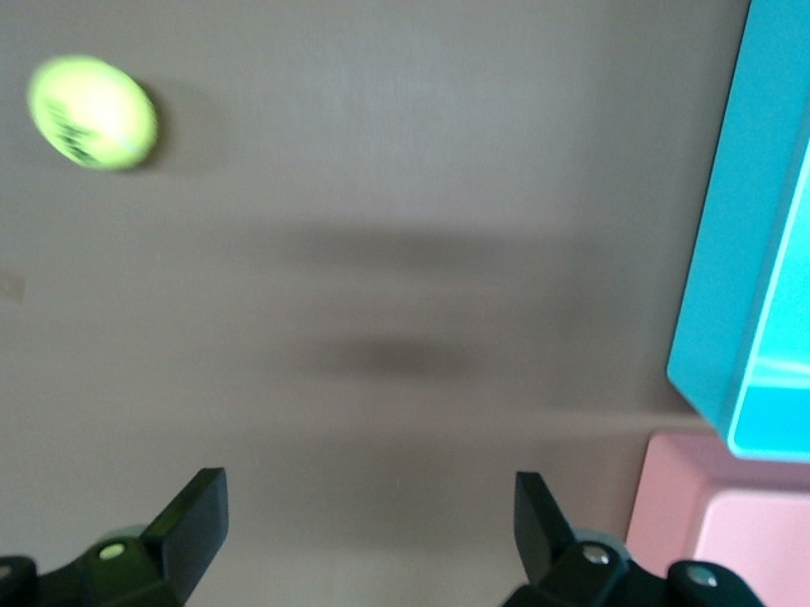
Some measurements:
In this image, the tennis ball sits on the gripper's left.
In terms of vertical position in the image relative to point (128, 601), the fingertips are further up.
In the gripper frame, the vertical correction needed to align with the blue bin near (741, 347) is 1.4 centimeters up.
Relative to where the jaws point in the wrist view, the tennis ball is 16.8 centimeters up.
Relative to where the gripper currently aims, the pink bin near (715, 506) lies 23.0 centimeters to the right and 10.3 centimeters down.
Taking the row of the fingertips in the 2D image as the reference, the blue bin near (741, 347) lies above it.
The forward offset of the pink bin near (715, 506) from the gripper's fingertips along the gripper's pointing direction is 16.6 centimeters.
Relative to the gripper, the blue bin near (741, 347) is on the right.
